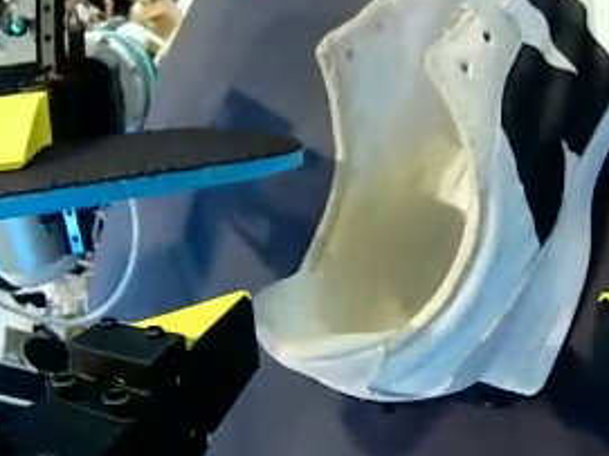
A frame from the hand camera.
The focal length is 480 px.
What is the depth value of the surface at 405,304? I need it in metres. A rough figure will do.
I'd estimate 0.20 metres.
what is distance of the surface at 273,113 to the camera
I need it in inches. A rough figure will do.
Close to 17 inches.
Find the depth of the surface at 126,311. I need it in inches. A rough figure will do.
Somewhere near 27 inches.
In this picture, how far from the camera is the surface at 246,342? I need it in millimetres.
It's roughly 115 millimetres from the lens.
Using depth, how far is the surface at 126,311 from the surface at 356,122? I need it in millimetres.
About 600 millimetres, straight-line.
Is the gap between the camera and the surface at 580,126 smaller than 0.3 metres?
yes
